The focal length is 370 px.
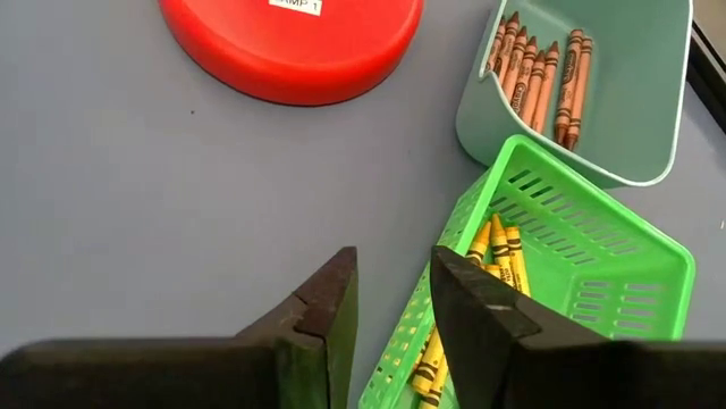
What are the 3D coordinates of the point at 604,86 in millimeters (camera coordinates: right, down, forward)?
(161, -79, 245)

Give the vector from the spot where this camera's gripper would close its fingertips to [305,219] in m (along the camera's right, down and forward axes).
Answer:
(-0.039, -0.011, 0.079)

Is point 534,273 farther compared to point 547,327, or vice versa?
point 534,273

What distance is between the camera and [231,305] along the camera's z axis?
6.73 inches

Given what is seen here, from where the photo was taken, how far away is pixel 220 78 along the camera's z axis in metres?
0.189

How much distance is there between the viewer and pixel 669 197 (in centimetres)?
25.5

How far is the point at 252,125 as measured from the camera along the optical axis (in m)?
0.193

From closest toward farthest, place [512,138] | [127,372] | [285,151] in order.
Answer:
[127,372] → [512,138] → [285,151]

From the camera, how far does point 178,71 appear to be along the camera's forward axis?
190mm

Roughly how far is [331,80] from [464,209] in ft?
0.305

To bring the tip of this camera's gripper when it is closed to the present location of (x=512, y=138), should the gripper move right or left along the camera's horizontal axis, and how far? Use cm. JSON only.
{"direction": "right", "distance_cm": 5.5}

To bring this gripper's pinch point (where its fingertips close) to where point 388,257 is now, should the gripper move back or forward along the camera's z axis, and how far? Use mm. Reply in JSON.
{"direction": "forward", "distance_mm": 85}

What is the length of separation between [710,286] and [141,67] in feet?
1.211

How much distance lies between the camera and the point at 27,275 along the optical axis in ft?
0.505

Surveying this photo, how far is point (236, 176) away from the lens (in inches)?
7.27

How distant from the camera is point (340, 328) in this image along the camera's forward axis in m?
0.072

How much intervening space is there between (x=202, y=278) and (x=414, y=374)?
0.367ft

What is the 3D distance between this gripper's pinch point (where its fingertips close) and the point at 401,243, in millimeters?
89

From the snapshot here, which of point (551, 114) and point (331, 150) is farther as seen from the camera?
point (551, 114)

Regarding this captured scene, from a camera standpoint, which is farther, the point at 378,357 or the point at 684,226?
the point at 684,226

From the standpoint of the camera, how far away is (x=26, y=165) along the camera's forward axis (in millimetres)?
163

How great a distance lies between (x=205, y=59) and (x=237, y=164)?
0.054 metres

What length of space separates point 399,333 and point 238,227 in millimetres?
92

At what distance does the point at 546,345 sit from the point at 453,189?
0.164 meters

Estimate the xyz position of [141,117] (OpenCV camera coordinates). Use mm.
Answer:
(-108, -43, 180)

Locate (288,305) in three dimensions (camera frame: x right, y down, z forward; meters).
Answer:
(-0.014, 0.019, 0.070)

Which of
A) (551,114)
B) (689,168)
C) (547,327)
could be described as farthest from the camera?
(689,168)
